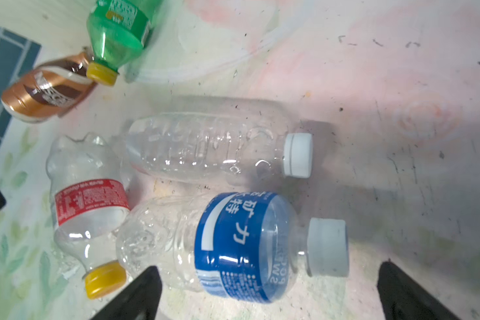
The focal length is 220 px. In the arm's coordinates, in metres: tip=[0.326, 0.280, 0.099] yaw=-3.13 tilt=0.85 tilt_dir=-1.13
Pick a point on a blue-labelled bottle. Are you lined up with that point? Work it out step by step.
Blue-labelled bottle: at (227, 245)
Going straight down, the gripper lands at: (278, 268)
Gap right in the image ≈ -0.022 m
Gap up in the image ≈ 0.010 m
Image right, in the arm's axes = (cos(yaw), sin(yaw)) = (cos(-3.13), sin(-3.13)) = (-1.000, -0.012)
Image up, in the arm's axes = (-sin(yaw), cos(yaw)) = (0.012, -1.000)
Move = gap right × image right + gap up × image up = -0.022 × (-1.000, -0.012) + 0.010 × (0.012, -1.000) = (0.022, -0.010) m
New position = tip + move = (0.326, 0.280) + (0.022, -0.010) = (0.348, 0.270) m
Distance to move = √(0.022² + (-0.010)²) = 0.024 m
Lined up (within 0.02 m)? 0.024 ≥ 0.02, so no
